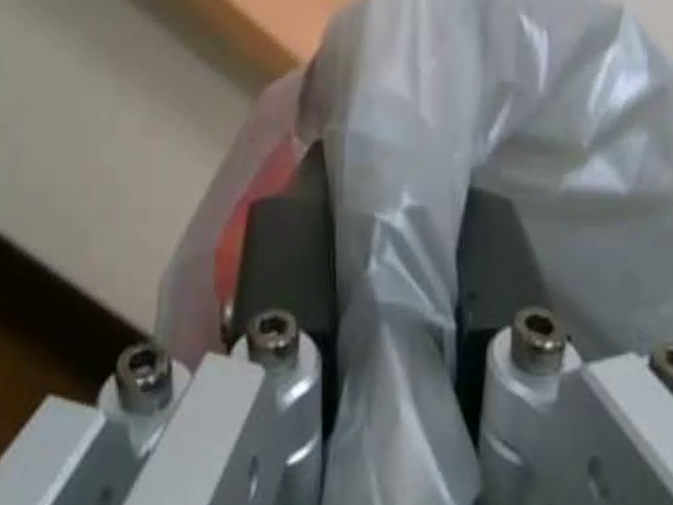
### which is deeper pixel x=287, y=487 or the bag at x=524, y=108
The bag at x=524, y=108.

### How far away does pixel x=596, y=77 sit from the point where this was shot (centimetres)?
13.3 cm.

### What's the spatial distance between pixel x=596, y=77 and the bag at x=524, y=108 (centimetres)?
1.6 cm.

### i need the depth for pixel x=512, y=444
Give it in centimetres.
9.4 cm.

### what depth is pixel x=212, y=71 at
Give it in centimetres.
32.6 cm.

